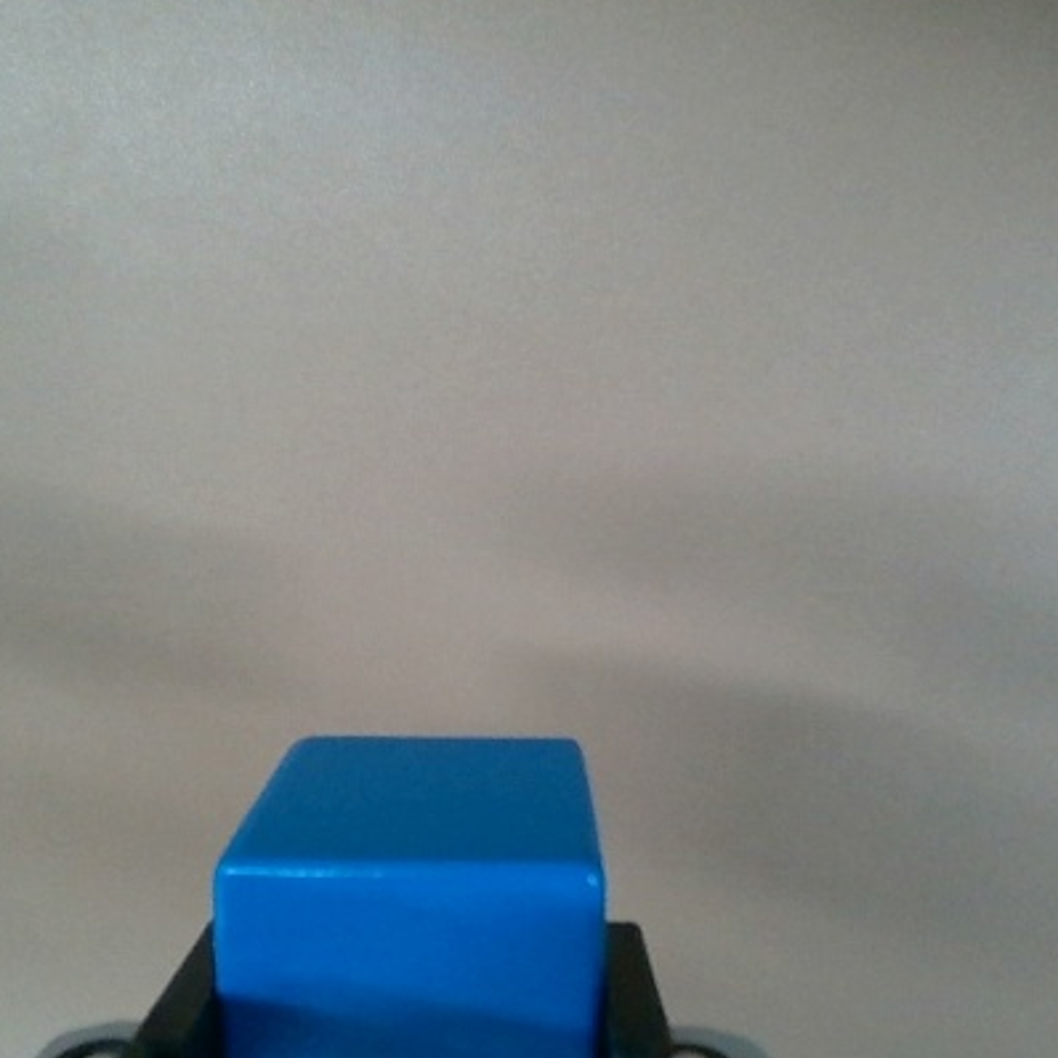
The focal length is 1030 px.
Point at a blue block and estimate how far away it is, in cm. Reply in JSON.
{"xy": [405, 881], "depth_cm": 12.5}
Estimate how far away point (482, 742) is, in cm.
17.3
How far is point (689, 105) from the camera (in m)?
0.282
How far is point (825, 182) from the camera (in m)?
0.285
